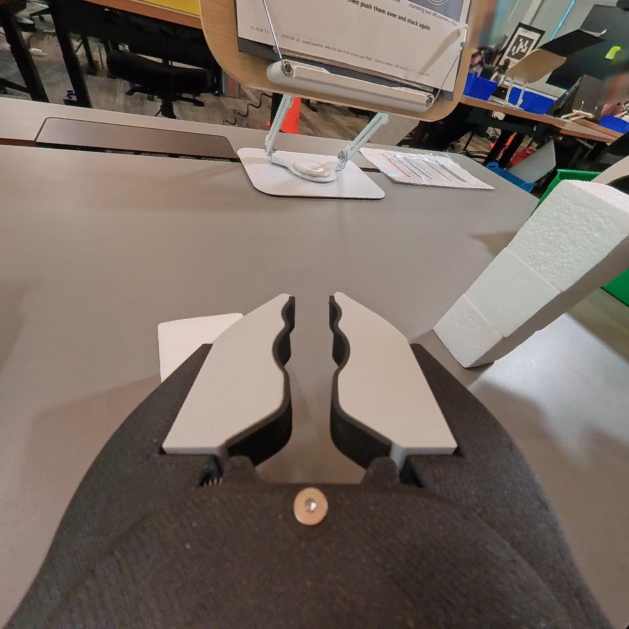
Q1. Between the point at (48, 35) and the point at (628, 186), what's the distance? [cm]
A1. 573.7

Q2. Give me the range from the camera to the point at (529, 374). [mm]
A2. 262

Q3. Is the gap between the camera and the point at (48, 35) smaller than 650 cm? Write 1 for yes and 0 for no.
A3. 1

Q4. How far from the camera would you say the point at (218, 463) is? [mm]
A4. 63

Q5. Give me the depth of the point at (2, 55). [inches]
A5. 103.6

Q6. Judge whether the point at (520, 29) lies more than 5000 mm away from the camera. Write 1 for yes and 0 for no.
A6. 0

